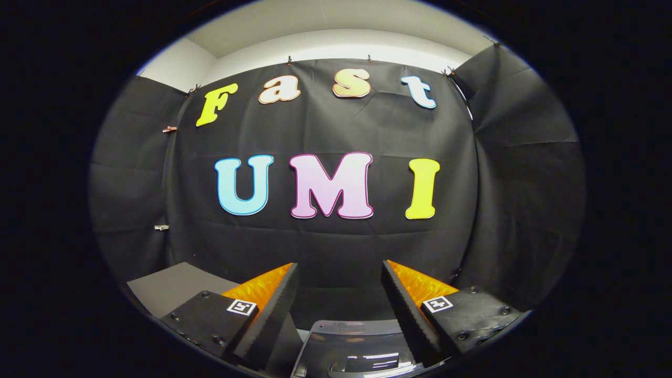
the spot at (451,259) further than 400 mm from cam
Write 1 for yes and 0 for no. 1
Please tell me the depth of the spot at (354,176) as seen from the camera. 710 mm
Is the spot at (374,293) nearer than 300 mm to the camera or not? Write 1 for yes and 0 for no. 0
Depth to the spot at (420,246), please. 704 mm
